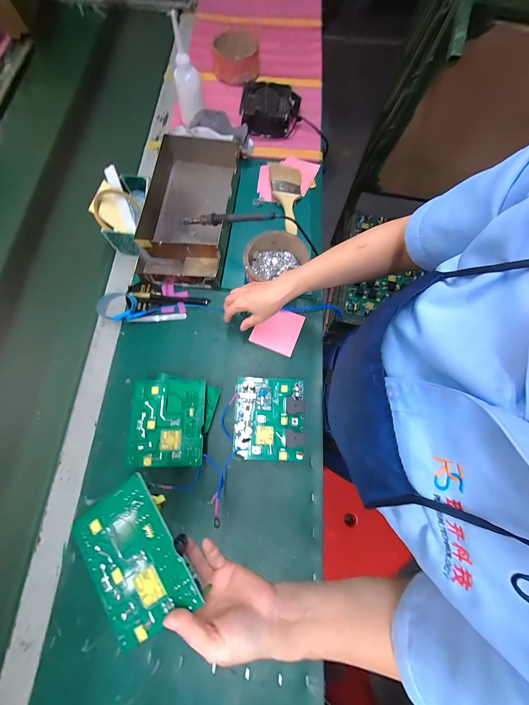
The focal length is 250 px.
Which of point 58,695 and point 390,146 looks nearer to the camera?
point 58,695

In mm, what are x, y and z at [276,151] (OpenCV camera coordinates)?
(30, -491, 604)

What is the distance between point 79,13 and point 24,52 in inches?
8.06

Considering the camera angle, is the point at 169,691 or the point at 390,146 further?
the point at 390,146

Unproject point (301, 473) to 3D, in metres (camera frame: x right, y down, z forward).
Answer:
(0.063, 0.204, 0.418)

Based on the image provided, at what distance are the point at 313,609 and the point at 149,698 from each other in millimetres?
301

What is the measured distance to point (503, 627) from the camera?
0.143m

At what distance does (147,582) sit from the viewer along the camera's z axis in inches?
9.52

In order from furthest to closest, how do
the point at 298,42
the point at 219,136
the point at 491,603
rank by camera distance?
1. the point at 298,42
2. the point at 219,136
3. the point at 491,603

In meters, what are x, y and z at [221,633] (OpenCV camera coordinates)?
(-0.037, 0.240, 0.212)

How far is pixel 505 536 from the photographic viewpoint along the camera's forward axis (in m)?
0.147

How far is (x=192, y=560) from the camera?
262 mm

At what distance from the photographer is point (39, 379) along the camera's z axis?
0.481 meters

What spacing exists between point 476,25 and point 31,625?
129.2 centimetres

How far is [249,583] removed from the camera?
25.1cm

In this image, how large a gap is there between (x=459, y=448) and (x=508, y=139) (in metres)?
1.040

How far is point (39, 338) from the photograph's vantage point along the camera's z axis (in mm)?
524

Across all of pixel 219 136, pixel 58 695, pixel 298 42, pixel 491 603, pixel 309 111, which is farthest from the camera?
pixel 298 42

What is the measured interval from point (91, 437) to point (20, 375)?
0.192 metres

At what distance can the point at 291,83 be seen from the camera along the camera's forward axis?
66.5 centimetres

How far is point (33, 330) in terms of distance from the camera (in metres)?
0.528

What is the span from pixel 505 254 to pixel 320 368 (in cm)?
32.6

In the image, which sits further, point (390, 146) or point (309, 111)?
point (390, 146)
